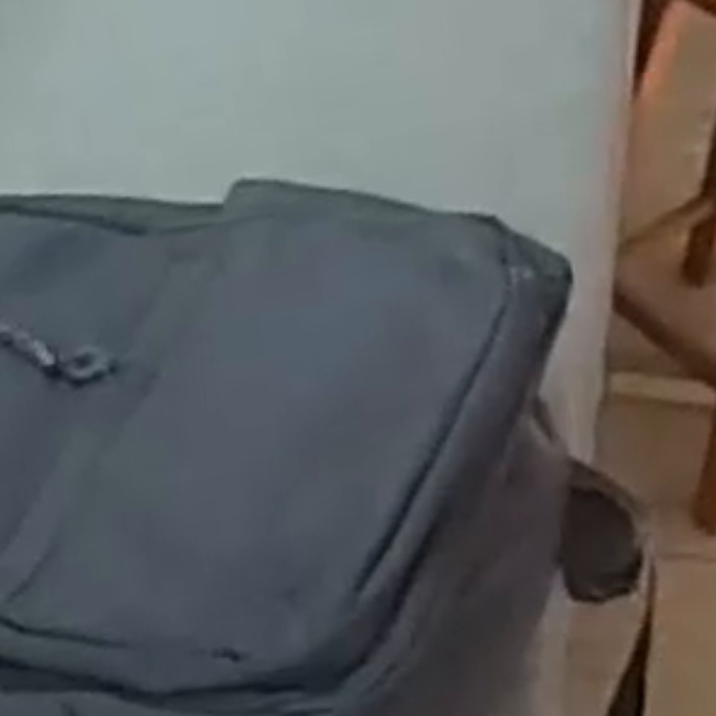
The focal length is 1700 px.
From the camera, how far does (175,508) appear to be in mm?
659

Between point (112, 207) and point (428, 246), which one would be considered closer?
point (428, 246)

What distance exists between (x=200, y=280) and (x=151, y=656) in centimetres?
22.1

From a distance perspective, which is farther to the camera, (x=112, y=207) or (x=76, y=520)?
(x=112, y=207)

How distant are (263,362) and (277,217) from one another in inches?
4.19

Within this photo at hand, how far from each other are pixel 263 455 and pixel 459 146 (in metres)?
0.300

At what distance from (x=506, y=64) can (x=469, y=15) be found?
0.106 ft

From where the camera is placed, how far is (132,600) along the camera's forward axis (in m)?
0.619

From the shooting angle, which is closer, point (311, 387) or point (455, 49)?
point (311, 387)

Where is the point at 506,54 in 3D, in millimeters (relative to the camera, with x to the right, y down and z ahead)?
(79, -163, 932)

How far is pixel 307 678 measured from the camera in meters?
0.575

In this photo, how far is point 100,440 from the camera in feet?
2.317

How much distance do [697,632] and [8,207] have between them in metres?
1.078

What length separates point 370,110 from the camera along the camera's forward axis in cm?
91.0

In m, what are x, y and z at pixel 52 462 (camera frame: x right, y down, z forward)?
(-0.127, 0.043, 0.701)

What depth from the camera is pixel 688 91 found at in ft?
6.888

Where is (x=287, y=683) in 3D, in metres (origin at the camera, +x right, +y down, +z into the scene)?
(-0.024, 0.111, 0.576)

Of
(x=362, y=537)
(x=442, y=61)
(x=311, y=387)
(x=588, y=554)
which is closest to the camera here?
(x=362, y=537)

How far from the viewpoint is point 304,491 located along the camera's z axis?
643mm

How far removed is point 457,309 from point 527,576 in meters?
0.115

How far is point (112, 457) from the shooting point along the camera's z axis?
0.696 metres

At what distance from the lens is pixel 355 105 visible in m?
0.910

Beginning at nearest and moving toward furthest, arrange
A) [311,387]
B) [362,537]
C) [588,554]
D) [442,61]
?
1. [362,537]
2. [311,387]
3. [588,554]
4. [442,61]
